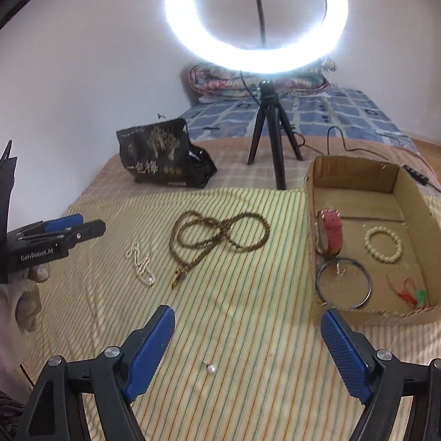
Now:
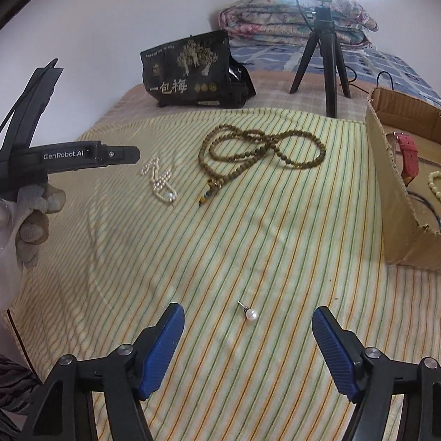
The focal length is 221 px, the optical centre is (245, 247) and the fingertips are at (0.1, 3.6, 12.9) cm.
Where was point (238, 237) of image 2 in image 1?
[200, 313]
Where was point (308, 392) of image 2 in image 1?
[255, 420]
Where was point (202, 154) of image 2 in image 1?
[172, 241]
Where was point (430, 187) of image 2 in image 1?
[366, 245]
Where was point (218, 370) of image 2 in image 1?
[192, 406]
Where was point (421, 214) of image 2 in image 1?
[350, 276]
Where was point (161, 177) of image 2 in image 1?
[142, 262]
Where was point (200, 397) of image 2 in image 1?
[181, 425]
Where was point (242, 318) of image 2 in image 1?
[205, 371]
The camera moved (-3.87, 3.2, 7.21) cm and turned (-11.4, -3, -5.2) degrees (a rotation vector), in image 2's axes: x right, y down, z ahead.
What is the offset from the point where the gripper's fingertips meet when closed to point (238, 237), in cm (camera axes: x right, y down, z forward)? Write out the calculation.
Match in image 1: (200, 313)
Lens distortion: too large to triangulate
Depth by eye ≈ 19.4 cm
Right of the camera = (x - centre x) · depth / focal length = (238 - 245) · 19.4 / 221 = -0.6 cm
Down from the camera = (y - centre y) · depth / focal length = (237 - 247) · 19.4 / 221 = -0.9 cm
Offset = (right, down, depth) - fingertips = (-0.6, -0.9, 19.4) - (0.1, 3.6, 12.9) = (-0.7, -4.5, 6.5) cm
Would closing now pinch that exact spot? no
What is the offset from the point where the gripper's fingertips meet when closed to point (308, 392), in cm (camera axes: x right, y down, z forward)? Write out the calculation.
Match in image 1: (255, 420)
Lens distortion: too large to triangulate
Depth by eye ≈ 12.6 cm
Right of the camera ≈ 4.4 cm
Down from the camera ≈ 10.1 cm
Offset = (right, down, depth) - fingertips = (4.4, 10.1, 12.6) - (0.1, 3.6, 12.9) = (4.3, 6.5, -0.3) cm
Would closing now pinch that exact spot? no
